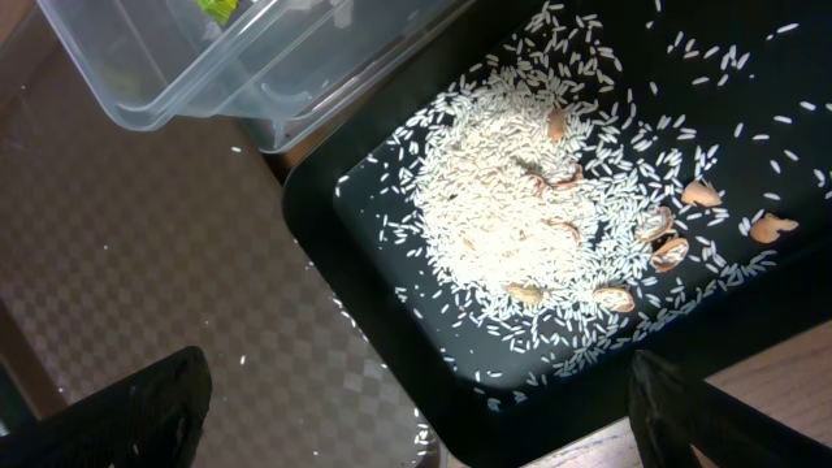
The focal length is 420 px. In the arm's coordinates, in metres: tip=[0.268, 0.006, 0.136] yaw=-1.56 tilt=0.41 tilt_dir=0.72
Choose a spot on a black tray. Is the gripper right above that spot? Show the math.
Black tray: at (775, 306)
Going straight down, the gripper lands at: (484, 265)
Gap right in the image ≈ 0.129 m
Gap up in the image ≈ -0.006 m
Image right, in the arm's axes = (cos(yaw), sin(yaw)) = (cos(-1.56), sin(-1.56)) = (0.011, -1.000)
Image up, in the arm's axes = (-sin(yaw), cos(yaw)) = (1.000, 0.011)
Move = gap right * image right + gap up * image up = 0.129 * (0.011, -1.000) + (-0.006) * (1.000, 0.011) = (-0.005, -0.129) m
New position = tip + move = (0.268, 0.006) + (-0.005, -0.129) = (0.263, -0.123) m
Distance to move = sqrt((-0.005)^2 + (-0.129)^2) = 0.129 m
Lined up (within 0.02 m)? 0.129 >= 0.02, so no
